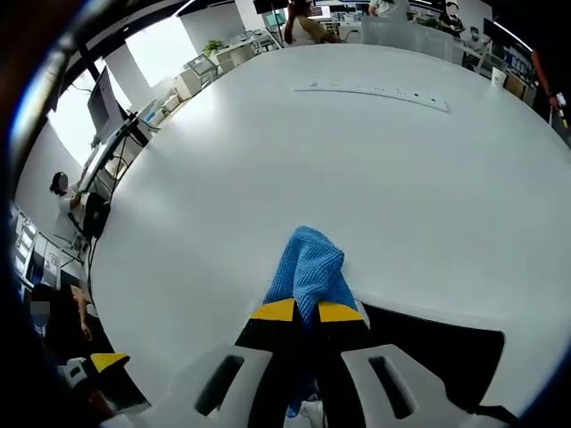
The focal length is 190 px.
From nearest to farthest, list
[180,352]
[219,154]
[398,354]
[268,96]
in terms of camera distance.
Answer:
[398,354] → [180,352] → [219,154] → [268,96]

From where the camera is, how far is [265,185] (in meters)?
0.205

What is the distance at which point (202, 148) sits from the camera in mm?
285

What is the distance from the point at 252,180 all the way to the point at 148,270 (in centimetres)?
18.6

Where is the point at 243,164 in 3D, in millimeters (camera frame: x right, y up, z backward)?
(-69, 69, -233)

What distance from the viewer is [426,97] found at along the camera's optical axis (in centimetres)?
24.3

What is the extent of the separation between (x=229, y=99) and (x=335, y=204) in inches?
16.26

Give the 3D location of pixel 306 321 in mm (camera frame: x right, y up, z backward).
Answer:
(6, -55, -89)

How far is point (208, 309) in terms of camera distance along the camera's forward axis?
14.8 centimetres

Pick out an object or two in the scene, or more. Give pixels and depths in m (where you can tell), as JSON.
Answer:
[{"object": "cleaning cloth", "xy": [309, 266], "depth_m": 0.110}, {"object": "mirror", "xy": [437, 352]}]

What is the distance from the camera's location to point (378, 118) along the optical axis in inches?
8.98

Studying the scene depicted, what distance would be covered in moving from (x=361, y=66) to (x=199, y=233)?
0.535m

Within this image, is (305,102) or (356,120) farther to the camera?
(305,102)

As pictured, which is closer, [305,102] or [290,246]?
[290,246]

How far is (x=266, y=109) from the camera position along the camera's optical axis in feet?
0.992

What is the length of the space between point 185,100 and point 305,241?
4753 mm

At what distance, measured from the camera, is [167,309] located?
0.155 meters

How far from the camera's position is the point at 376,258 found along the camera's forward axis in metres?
0.140
